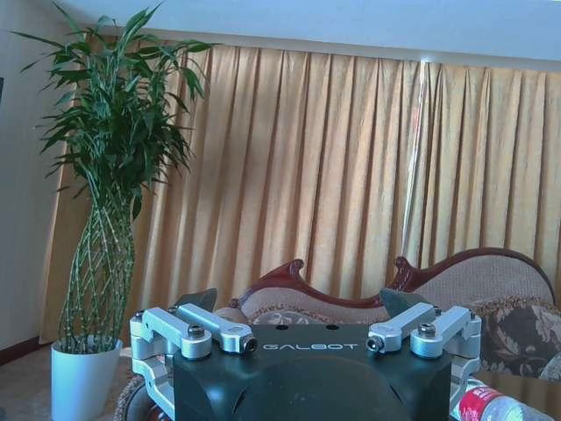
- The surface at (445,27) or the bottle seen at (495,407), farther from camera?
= surface at (445,27)
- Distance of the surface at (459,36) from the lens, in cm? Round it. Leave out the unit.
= 199
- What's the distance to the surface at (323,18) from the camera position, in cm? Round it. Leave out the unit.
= 197
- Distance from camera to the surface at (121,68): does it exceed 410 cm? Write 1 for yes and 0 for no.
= 0
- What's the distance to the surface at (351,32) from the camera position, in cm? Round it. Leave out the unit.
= 208
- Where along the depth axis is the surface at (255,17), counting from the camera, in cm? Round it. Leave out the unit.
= 204
